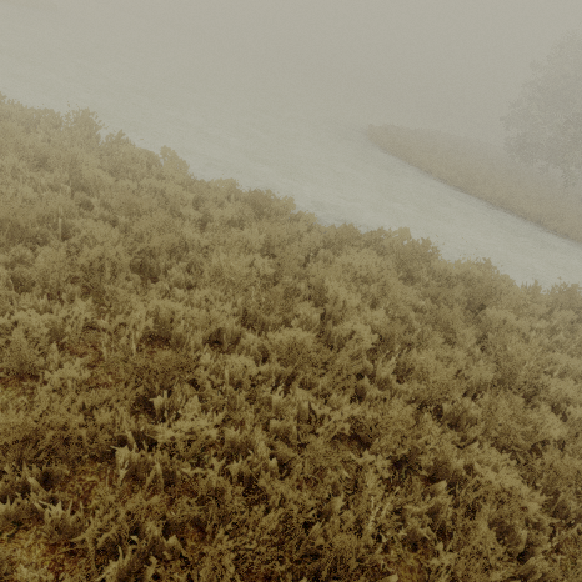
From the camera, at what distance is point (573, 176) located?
905 inches

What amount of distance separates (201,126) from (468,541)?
53.4 feet

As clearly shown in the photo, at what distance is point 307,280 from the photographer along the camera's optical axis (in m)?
6.54

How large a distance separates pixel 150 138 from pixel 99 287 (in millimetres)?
8963

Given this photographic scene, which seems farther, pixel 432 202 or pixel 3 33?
pixel 3 33

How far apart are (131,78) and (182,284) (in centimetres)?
1927

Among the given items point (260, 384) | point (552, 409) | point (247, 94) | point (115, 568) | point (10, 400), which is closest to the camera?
point (115, 568)

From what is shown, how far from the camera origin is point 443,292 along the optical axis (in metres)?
7.35

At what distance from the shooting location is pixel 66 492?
322 cm

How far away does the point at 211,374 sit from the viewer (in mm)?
4519

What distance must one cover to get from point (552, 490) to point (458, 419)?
1191 millimetres

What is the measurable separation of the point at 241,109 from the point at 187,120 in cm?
634

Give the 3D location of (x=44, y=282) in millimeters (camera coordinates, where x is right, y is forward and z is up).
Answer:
(-3061, 5080, 109)

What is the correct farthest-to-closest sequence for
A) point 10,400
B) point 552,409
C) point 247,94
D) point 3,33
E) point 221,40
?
point 221,40 → point 247,94 → point 3,33 → point 552,409 → point 10,400

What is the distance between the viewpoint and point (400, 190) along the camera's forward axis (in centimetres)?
1631

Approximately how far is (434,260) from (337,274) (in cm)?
370

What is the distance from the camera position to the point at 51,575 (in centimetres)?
272

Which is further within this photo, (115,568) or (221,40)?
(221,40)

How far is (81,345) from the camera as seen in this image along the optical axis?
4.52 meters

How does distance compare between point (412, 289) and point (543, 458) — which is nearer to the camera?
point (543, 458)

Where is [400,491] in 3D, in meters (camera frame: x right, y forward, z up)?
(1.06, 3.83, -1.93)
